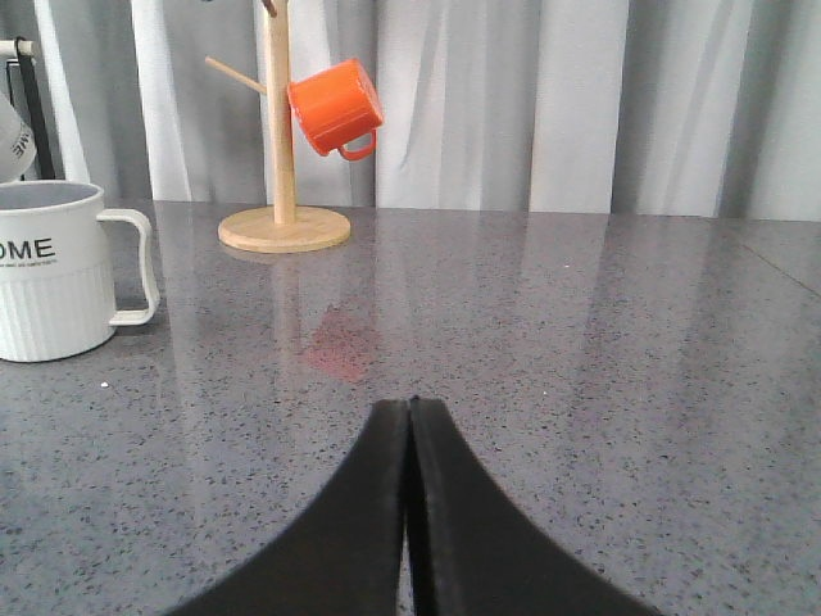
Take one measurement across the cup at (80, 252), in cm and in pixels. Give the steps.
Actual size ~ 11.3 cm
Edge pixels: (80, 182), (80, 353)
Size in pixels = 353 - 182 = 171 px
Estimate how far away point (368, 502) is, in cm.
7.8
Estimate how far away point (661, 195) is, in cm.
74.2
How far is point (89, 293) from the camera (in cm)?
39.9
